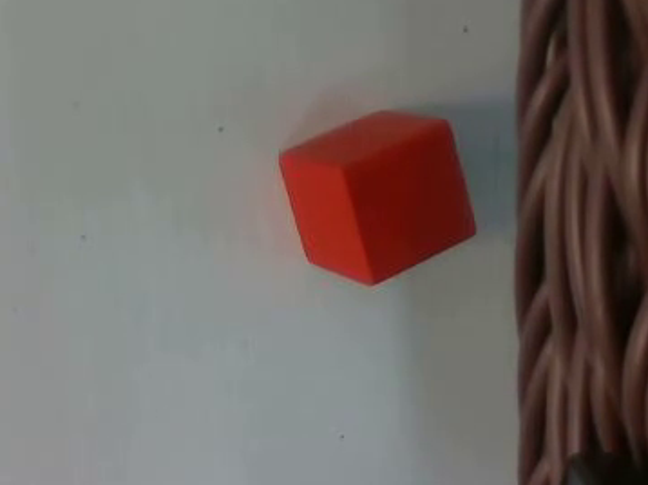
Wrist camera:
range to pixel (402, 176) = 9 in
depth reading for pixel (324, 151) = 10 in
camera depth of the small red block near (373, 198) = 9 in
distance pixel (489, 462) to pixel (371, 198) = 4 in
sensor-to-pixel (218, 259) distance = 10 in
depth to pixel (435, 308) = 11 in
depth reading for pixel (371, 198) = 9 in
larger camera distance pixel (489, 462) or pixel (283, 272) = pixel (489, 462)
